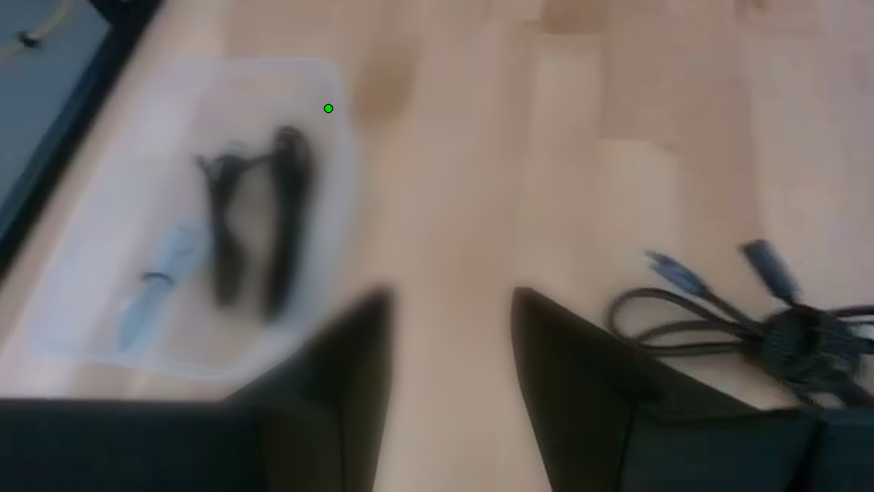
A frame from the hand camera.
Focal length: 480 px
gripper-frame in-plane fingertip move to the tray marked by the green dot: 0.08 metres left and 0.02 metres up
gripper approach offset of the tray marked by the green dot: 0.31 metres
